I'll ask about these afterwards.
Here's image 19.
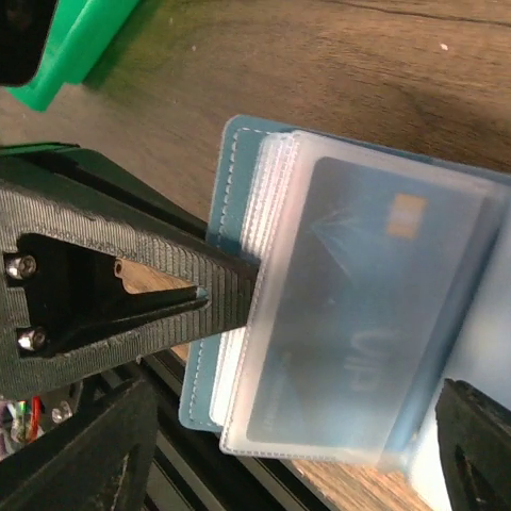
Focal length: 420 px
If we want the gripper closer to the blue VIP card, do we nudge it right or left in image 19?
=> Right
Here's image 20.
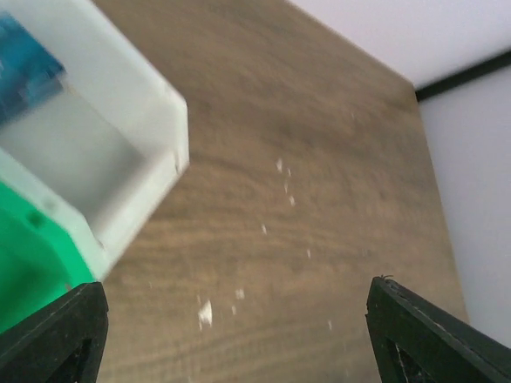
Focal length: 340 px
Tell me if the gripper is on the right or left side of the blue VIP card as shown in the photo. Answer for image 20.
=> Right
